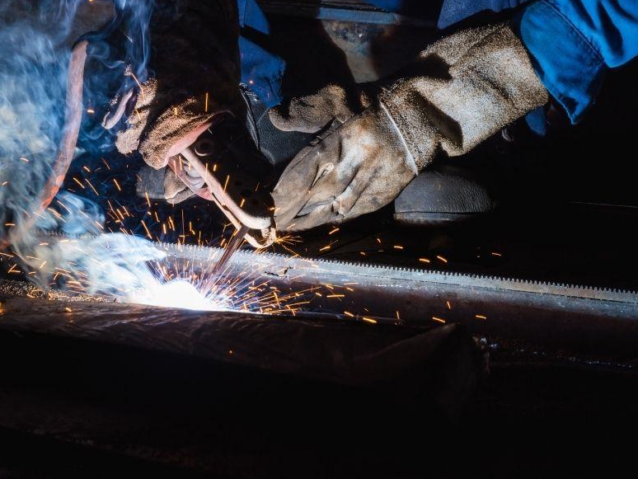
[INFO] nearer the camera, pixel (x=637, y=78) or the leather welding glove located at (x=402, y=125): leather welding glove located at (x=402, y=125)
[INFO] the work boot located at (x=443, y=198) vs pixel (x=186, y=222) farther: pixel (x=186, y=222)
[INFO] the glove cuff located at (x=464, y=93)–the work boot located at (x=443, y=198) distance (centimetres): 12.3
